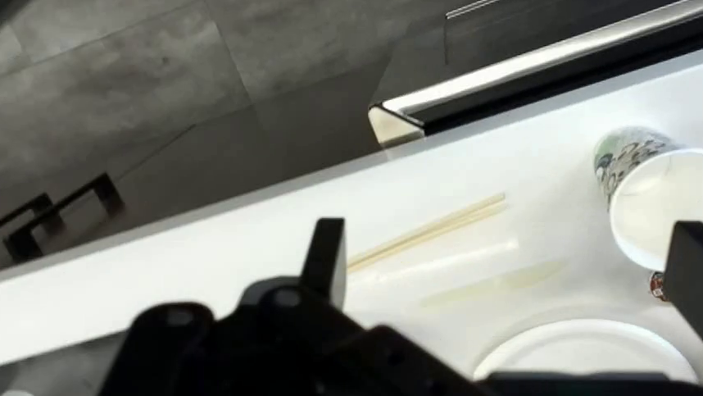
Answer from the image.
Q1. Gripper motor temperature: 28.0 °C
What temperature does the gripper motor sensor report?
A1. 28.0 °C

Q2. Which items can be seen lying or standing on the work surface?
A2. There are wooden chopsticks, a pale knife, a patterned cup, a white plate, a thin whitish strip and a small reddish object.

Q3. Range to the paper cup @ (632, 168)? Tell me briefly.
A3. Somewhere near 37.7 centimetres.

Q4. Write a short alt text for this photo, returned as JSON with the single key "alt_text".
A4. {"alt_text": "Wrist-camera view of a black gripper above a white counter with tableware on it"}

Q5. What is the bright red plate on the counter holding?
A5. The plate is white, not red.

